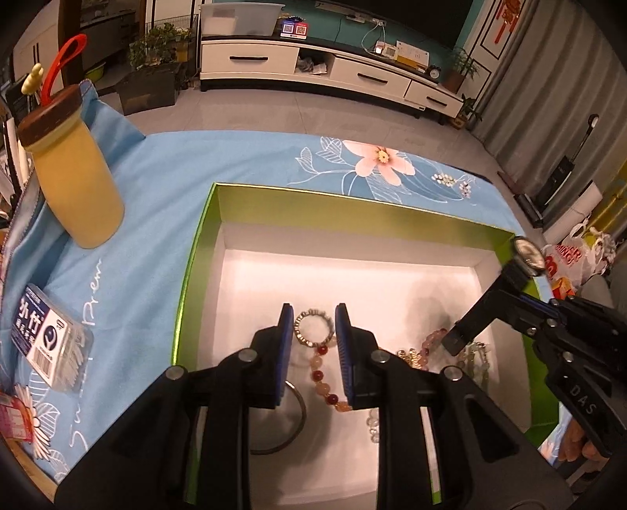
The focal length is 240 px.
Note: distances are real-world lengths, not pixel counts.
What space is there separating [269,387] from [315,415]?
9.7 cm

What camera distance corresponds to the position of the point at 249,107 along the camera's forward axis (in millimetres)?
1186

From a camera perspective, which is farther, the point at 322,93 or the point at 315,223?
the point at 322,93

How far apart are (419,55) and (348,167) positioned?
6.628 ft

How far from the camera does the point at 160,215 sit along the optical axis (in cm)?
19.1

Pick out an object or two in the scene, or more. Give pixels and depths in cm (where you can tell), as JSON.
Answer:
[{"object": "small silver bead ring", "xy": [314, 328]}, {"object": "green box", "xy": [196, 251], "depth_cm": 10.9}, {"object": "brown lid", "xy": [52, 116]}]

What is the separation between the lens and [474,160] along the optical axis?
158.5cm

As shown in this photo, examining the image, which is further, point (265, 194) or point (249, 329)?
point (249, 329)

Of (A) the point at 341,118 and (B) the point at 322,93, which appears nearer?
(A) the point at 341,118

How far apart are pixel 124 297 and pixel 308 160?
241 mm

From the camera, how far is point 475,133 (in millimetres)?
1969

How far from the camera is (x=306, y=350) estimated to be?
16.0 centimetres

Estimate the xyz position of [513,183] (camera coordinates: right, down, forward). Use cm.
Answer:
(183.0, -59.5, 157.1)

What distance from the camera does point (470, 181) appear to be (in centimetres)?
36.7

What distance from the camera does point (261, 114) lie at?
1.170 metres

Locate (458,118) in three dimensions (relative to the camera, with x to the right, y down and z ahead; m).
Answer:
(1.438, -1.294, 1.809)

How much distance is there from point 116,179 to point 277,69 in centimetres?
145.7

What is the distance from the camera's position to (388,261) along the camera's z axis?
0.214 metres
